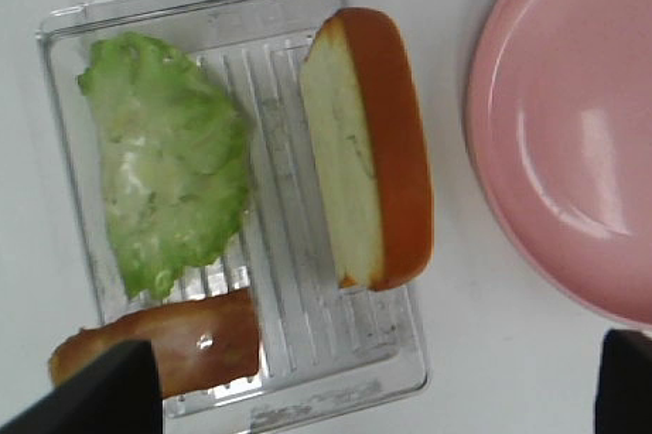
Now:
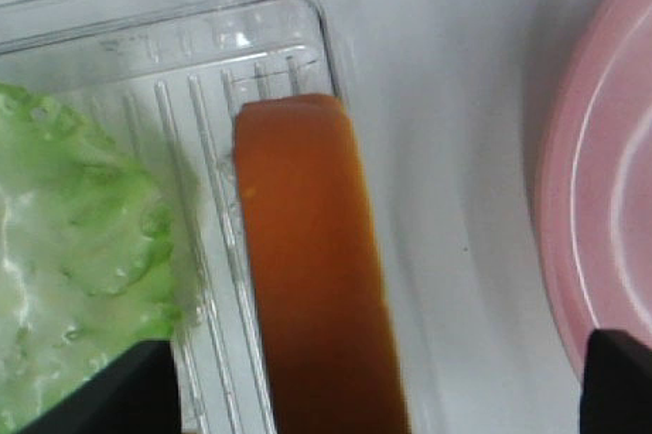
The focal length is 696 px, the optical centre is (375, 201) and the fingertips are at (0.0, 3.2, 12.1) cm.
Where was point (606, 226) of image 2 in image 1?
[513, 138]
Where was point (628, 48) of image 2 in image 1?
[517, 30]
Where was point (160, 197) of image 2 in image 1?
[236, 114]
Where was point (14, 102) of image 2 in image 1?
[155, 48]
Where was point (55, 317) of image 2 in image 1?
[173, 187]
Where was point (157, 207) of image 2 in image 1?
[234, 120]
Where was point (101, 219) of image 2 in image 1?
[202, 126]
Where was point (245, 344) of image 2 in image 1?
[282, 225]
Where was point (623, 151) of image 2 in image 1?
[519, 93]
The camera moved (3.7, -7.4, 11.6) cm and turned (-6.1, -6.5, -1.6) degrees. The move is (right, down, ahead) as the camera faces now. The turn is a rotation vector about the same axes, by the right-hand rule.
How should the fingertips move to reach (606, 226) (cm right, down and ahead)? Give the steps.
Same point in image 1: (513, 138)
Lens distortion: small
With the camera's turn undone = (513, 138) rotated by (6.1, 6.5, 1.6) degrees = (603, 64)
Shift in y = 64 − 226 = -162 px
Pixels from centre = 64 − 201 = -137 px
Depth = (focal length × move down − pixels from centre × move ahead) ÷ shift = (696 × (-7.4) − (-137) × 11.6) ÷ (-162) = (-5150.4 − (-1589.2)) ÷ (-162) = -3561.2 ÷ (-162) = 22.0 cm
Right of the camera = (x − centre x) × depth ÷ focal length = (606 − 375) × 22.0 ÷ 696 = 7.3 cm
Down from the camera = (y − centre y) × depth ÷ focal length = (226 − 201) × 22.0 ÷ 696 = 0.8 cm
From the fingertips = (right, down, depth) − fingertips = (7.3, 0.8, 22.0) − (0.0, 3.2, 12.1) = (7.3, -2.4, 9.9) cm
Would closing now pinch that exact spot? no
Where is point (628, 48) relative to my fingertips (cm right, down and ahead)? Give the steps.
Same point in image 1: (517, 30)
Lens distortion: small
With the camera's turn undone = (517, 30) rotated by (6.1, 6.5, 1.6) degrees = (614, -52)
Shift in y = -52 − 48 = -100 px
Pixels from centre = -52 − 201 = -253 px
Depth = (focal length × move down − pixels from centre × move ahead) ÷ shift = (696 × (-7.4) − (-253) × 11.6) ÷ (-100) = (-5150.4 − (-2934.8)) ÷ (-100) = -2215.6 ÷ (-100) = 22.2 cm
Right of the camera = (x − centre x) × depth ÷ focal length = (628 − 375) × 22.2 ÷ 696 = 8.1 cm
Down from the camera = (y − centre y) × depth ÷ focal length = (48 − 201) × 22.2 ÷ 696 = -4.9 cm
From the fingertips = (right, down, depth) − fingertips = (8.1, -4.9, 22.2) − (0.0, 3.2, 12.1) = (8.1, -8.1, 10.1) cm
Would closing now pinch that exact spot? no
